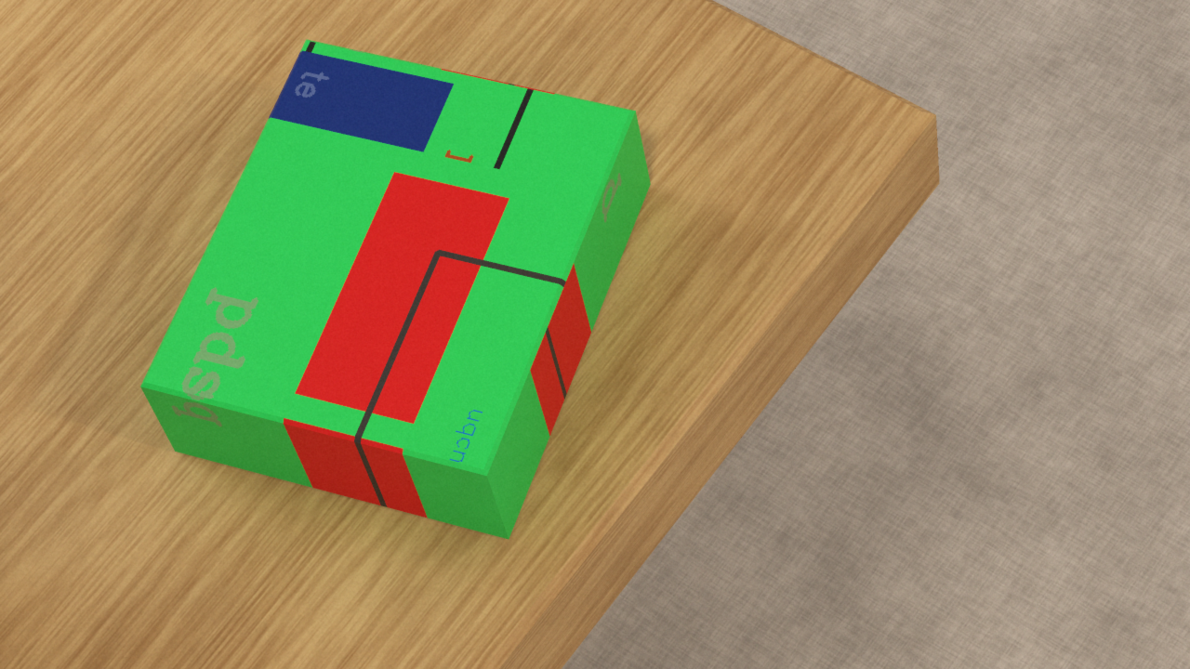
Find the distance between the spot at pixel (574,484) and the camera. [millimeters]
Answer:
572
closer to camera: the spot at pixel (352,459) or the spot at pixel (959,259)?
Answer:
spot at pixel (352,459)
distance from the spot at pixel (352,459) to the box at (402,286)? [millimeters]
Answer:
35
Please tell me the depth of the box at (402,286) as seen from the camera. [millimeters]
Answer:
567
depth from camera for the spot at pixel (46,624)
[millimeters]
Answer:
572
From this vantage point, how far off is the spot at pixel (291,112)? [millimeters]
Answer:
592
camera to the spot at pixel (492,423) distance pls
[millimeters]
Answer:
549
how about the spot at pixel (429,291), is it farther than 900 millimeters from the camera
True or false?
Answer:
False.
